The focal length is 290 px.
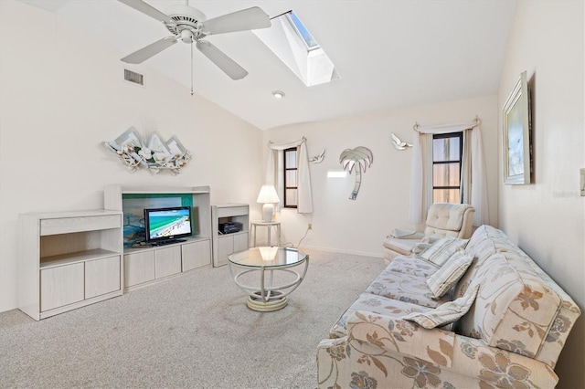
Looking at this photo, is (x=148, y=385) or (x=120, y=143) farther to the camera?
(x=120, y=143)

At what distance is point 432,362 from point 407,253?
99.3 inches

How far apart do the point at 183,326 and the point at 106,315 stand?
32.5 inches

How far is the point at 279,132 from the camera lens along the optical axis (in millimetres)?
5738

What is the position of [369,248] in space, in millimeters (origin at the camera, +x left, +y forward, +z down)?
(-1286, 4773, 905)

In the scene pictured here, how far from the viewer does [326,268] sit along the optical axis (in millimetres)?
4055

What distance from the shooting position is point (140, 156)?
3.75m

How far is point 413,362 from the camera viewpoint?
3.83ft

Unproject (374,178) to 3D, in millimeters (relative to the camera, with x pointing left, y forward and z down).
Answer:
(-1347, 4723, -263)

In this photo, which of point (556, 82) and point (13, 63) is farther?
point (13, 63)

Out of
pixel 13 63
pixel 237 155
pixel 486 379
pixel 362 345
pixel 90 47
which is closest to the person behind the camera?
pixel 486 379

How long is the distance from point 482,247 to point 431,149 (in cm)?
268

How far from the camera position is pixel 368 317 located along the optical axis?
1245mm

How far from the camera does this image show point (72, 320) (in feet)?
8.29

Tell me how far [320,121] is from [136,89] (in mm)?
2943

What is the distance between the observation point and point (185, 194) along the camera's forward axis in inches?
174

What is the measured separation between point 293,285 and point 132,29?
3.31 meters

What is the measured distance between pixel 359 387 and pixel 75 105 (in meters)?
3.87

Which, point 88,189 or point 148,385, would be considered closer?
point 148,385

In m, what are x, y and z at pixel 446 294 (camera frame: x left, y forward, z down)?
(-1.07, 2.00, 0.70)

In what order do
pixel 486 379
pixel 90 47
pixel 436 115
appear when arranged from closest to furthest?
pixel 486 379 → pixel 90 47 → pixel 436 115

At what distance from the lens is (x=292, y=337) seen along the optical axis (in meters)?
2.22

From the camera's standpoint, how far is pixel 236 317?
255 centimetres
